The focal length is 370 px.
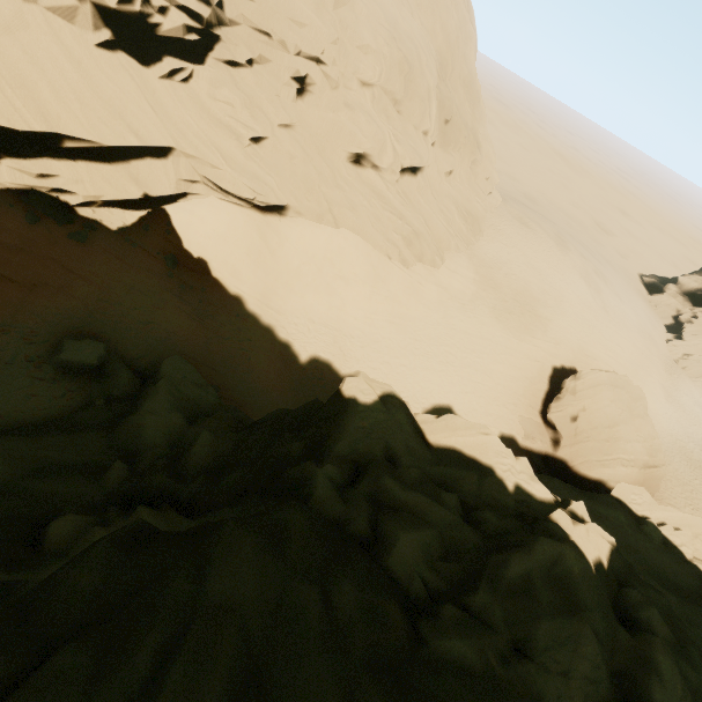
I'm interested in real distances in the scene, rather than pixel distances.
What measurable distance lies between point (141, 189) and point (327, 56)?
39.7 feet

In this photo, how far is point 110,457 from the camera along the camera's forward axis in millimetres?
11307

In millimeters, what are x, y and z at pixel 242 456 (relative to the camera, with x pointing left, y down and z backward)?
(2872, 2786, -9737)

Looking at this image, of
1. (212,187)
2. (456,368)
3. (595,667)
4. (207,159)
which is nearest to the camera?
(595,667)

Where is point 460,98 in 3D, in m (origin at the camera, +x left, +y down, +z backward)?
(-9.16, -21.02, -31.15)

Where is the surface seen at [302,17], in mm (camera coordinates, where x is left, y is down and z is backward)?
(2416, -16505, -18560)

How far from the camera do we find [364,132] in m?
23.1

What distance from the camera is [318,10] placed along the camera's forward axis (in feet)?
62.4

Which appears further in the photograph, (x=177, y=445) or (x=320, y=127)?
(x=320, y=127)

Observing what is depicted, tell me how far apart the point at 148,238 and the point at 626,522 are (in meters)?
25.6

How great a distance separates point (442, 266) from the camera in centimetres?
3097

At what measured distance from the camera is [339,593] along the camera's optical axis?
486cm

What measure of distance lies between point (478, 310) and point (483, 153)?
15394 mm

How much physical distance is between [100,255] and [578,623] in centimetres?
2076

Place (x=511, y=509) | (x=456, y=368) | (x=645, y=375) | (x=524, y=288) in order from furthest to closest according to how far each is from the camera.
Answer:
(x=645, y=375)
(x=524, y=288)
(x=456, y=368)
(x=511, y=509)

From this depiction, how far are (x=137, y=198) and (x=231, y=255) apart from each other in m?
5.20

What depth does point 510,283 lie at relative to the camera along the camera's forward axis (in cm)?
3459

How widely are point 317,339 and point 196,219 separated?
9.62 metres

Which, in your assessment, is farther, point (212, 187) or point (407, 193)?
point (407, 193)

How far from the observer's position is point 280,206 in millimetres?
22611

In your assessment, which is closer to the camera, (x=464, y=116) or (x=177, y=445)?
(x=177, y=445)

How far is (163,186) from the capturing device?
18.5m

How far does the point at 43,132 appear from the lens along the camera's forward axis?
13790 mm
